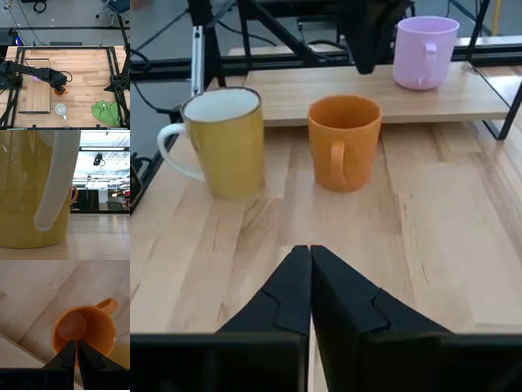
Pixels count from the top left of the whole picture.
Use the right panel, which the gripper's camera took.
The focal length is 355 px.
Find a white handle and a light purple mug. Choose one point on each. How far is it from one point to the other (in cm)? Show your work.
White handle: at (163, 136), depth ≈ 41.7 cm
Light purple mug: at (424, 50), depth ≈ 50.3 cm
Difference across the image ≈ 37.1 cm
Depth difference = 50.3 − 41.7 = 8.6 cm
Total distance = √(difference across the image² + depth difference²) = √(37.1² + 8.6²) = 38.1 cm
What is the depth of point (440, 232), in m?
0.39
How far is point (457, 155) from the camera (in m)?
0.50
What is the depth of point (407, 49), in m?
0.52
